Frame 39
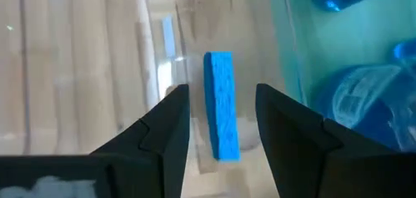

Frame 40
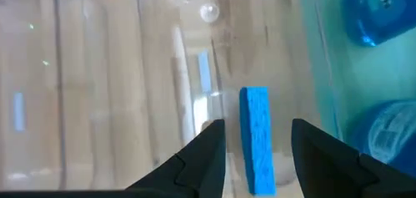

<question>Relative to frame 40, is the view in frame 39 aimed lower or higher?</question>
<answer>lower</answer>
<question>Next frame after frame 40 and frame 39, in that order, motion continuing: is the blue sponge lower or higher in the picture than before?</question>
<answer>higher</answer>
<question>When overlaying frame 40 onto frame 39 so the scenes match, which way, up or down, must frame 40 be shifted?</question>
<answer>up</answer>
